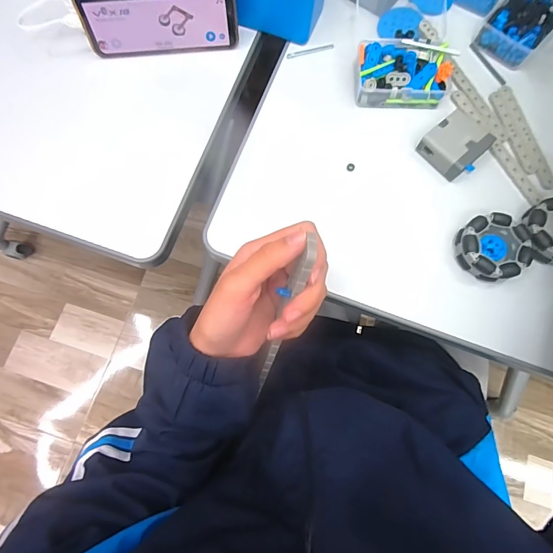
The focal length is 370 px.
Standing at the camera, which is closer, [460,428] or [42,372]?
[460,428]

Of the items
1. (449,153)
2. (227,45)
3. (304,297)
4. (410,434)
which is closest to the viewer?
(304,297)

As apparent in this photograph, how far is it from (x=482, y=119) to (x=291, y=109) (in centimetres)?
20.2

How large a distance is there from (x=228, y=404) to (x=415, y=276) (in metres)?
0.21

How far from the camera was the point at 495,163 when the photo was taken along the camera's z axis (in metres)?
0.39

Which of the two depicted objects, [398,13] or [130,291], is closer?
[398,13]

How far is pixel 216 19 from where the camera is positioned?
382 millimetres

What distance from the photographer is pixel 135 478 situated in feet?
0.98

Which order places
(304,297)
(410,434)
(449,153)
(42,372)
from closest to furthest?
(304,297)
(410,434)
(449,153)
(42,372)

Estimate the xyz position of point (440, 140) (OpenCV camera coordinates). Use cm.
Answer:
(16.2, -13.5, 36.9)

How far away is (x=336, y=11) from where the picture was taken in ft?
1.42

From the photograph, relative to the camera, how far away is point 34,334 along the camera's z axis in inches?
36.64

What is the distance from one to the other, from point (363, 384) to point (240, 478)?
0.19 m

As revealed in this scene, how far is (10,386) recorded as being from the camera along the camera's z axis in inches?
35.17

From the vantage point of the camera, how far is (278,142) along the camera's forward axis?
39.6 cm

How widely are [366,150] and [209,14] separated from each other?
0.22 m

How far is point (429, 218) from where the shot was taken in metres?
0.38

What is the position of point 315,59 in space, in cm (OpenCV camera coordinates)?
(4.4, -24.5, 41.2)

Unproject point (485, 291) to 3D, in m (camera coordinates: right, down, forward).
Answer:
(0.198, 0.014, 0.358)

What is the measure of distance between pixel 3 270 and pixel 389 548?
1.10 meters

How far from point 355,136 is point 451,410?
322mm

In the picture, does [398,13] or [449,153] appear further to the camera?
[398,13]

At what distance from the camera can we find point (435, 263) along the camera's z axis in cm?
36.4
